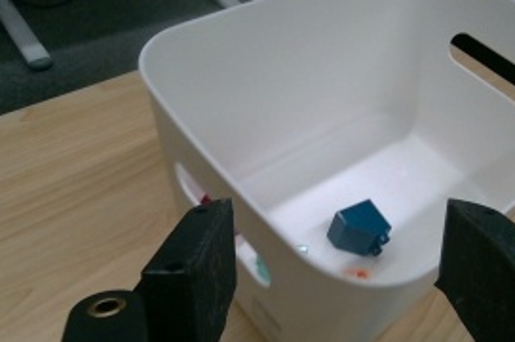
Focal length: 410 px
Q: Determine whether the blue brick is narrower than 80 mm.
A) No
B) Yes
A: B
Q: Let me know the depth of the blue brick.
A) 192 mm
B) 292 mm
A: B
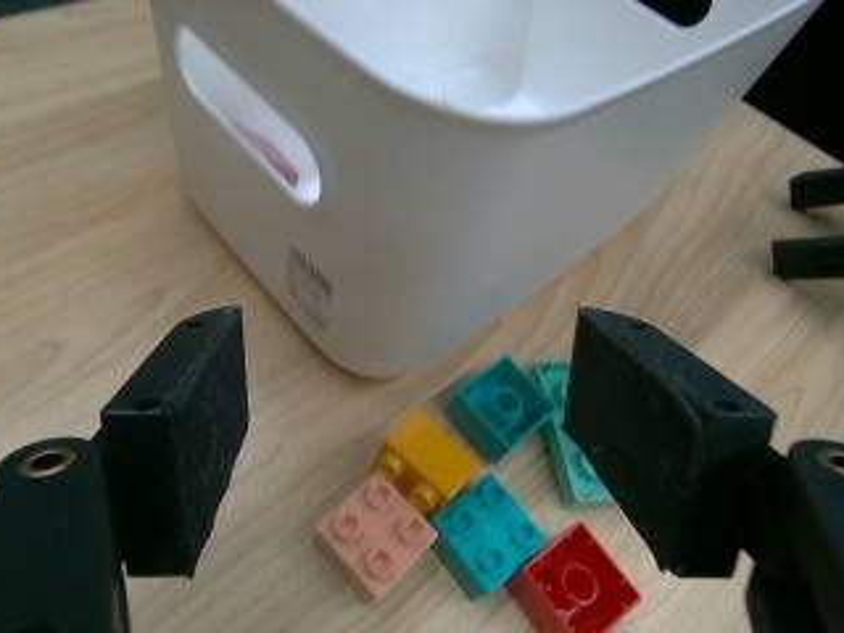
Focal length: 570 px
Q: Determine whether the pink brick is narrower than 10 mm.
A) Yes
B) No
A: B
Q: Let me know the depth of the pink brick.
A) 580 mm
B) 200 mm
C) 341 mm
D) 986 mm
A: B
